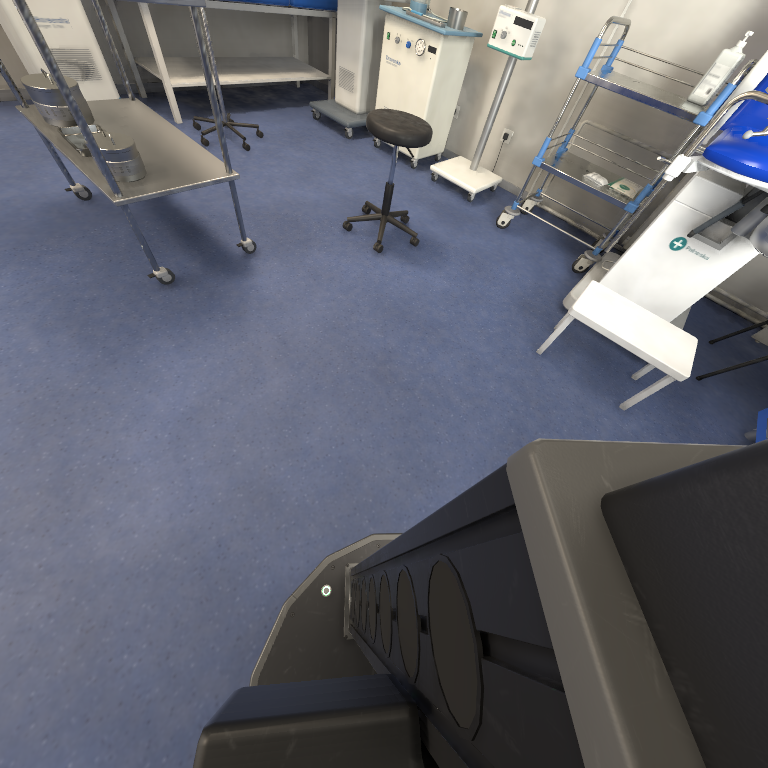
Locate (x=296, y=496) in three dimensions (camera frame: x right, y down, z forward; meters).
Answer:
(-0.281, 0.361, 0.978)

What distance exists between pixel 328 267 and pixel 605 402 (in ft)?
5.030

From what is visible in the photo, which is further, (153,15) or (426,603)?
(153,15)

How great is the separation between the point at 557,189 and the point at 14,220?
3330 mm

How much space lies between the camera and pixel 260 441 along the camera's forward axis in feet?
3.469

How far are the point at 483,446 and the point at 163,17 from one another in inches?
150.42

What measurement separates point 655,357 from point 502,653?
1.514 metres

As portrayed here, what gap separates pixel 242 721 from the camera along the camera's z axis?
0.511 ft

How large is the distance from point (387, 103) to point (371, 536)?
2996 millimetres

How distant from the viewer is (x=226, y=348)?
1.246 m

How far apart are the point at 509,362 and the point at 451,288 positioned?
0.549 metres

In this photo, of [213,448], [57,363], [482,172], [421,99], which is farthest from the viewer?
[482,172]

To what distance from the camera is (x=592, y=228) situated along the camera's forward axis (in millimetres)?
2371

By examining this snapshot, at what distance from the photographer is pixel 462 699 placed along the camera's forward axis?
12.8 cm

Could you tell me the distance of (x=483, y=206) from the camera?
2369 mm

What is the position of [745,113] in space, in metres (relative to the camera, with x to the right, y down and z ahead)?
(1.515, -1.133, 1.278)

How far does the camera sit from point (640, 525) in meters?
0.074

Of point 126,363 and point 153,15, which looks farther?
point 153,15

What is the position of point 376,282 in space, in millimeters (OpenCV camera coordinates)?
(-40, -546, 1640)

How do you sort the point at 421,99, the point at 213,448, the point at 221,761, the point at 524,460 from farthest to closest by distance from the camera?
the point at 421,99 > the point at 213,448 > the point at 221,761 > the point at 524,460

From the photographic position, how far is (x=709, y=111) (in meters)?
1.348

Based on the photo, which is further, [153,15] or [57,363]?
[153,15]

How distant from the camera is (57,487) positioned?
0.883 meters
